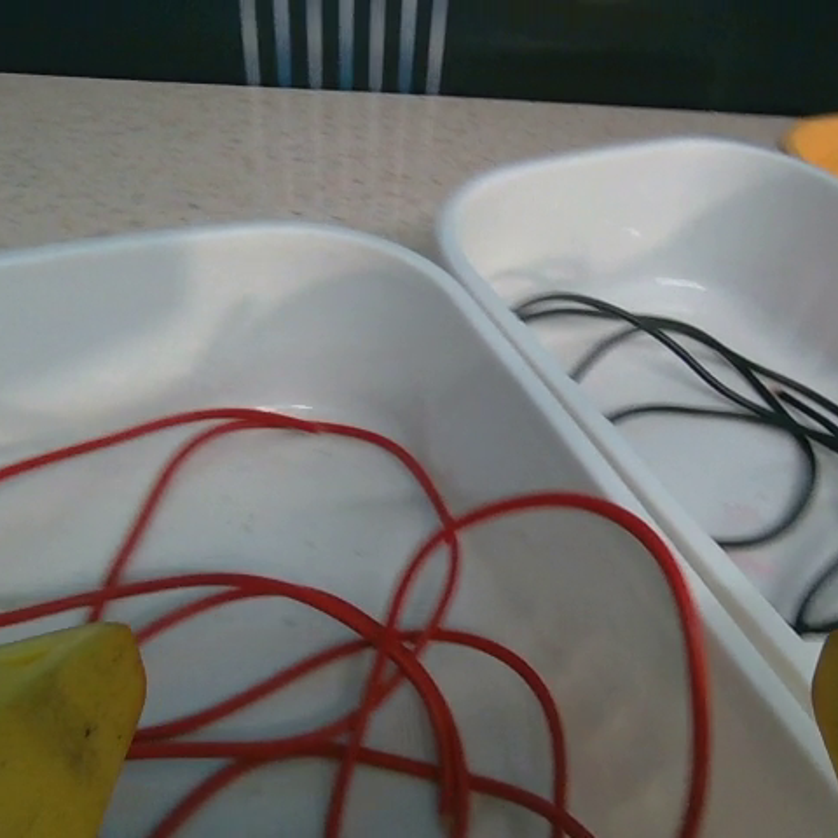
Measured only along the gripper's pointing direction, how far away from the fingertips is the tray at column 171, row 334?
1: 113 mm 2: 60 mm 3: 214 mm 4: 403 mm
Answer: 1
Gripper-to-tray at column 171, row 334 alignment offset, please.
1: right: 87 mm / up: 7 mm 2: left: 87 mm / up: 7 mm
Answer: 2
